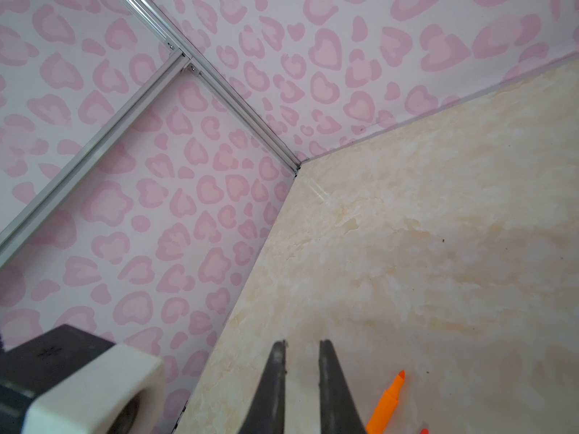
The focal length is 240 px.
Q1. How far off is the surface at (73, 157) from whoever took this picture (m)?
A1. 0.463 meters.

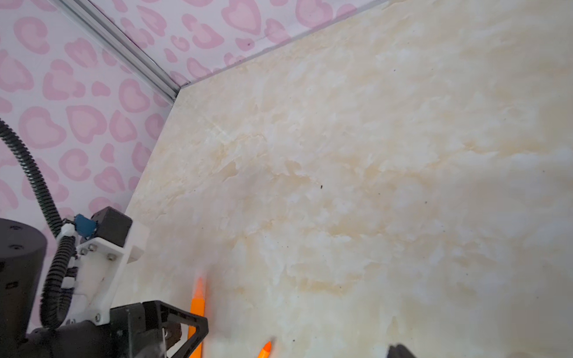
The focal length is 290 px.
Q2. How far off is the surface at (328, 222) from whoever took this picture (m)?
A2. 0.293 meters.

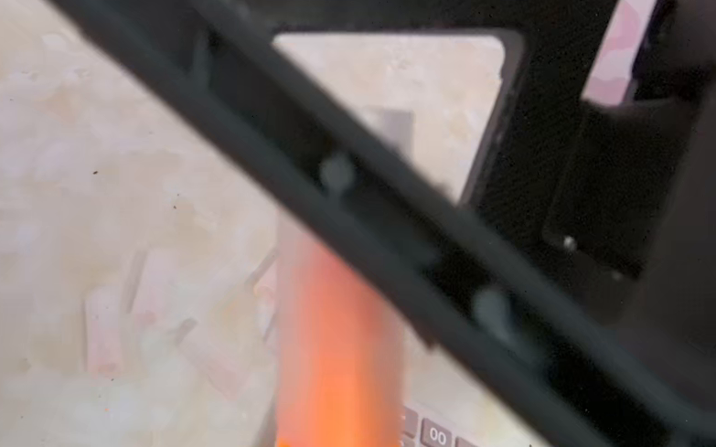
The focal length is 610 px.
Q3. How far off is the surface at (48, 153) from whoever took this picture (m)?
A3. 0.328 meters.

